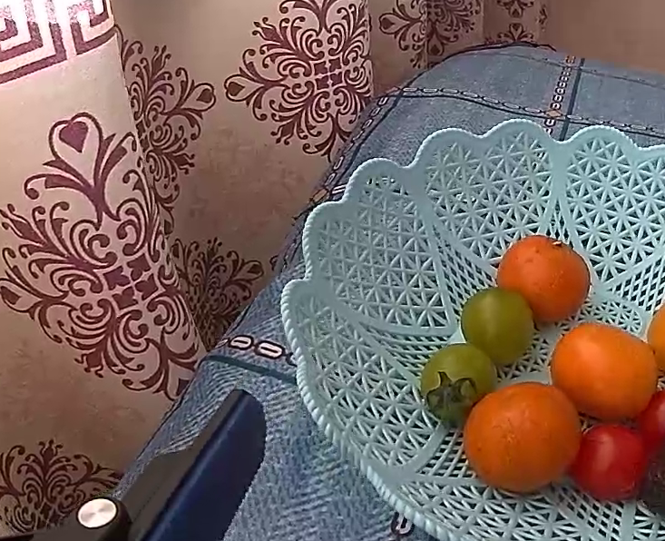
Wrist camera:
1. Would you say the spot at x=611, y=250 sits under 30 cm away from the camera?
Yep
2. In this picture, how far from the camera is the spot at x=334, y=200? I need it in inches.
13.1
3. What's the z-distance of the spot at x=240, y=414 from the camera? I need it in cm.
10.6
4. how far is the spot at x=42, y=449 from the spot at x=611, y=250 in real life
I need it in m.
0.344
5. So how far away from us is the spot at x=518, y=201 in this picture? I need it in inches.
10.3
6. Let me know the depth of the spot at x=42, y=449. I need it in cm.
29.9
